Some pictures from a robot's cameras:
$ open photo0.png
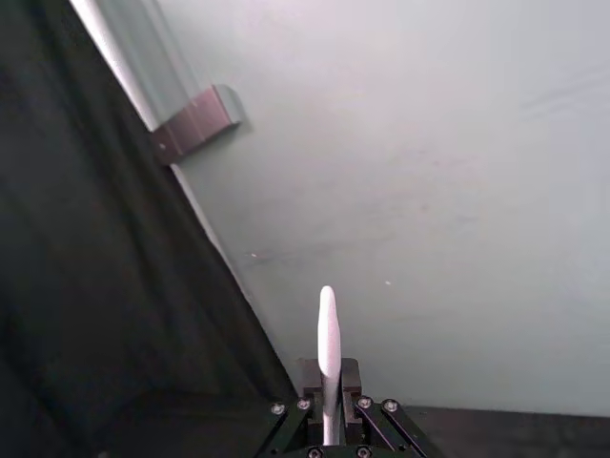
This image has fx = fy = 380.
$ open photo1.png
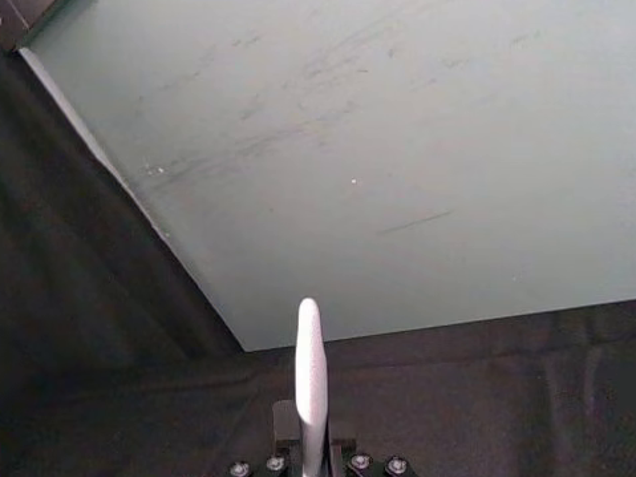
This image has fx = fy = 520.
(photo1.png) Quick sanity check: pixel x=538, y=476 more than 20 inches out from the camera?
no

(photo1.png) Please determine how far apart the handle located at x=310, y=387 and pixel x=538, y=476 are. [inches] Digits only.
8.2

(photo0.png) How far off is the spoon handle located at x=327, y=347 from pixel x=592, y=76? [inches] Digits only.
23.2

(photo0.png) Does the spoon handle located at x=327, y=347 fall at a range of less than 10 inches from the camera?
yes

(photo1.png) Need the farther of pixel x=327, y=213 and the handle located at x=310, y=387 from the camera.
pixel x=327, y=213

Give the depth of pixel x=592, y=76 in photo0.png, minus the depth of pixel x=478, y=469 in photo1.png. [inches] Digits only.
7.7

